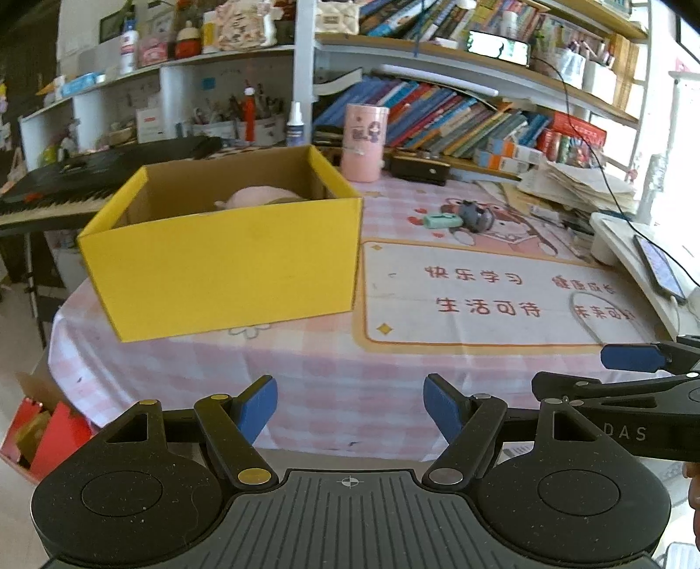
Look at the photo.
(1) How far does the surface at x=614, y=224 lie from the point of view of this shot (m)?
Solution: about 0.446 meters
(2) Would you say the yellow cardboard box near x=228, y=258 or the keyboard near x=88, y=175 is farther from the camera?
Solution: the keyboard
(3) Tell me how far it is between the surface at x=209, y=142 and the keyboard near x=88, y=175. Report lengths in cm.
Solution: about 36.1 centimeters
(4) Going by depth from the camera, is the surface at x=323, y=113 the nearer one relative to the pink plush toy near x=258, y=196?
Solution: no
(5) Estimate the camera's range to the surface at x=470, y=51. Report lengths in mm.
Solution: about 568 millimeters
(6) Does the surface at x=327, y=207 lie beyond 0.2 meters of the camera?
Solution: yes
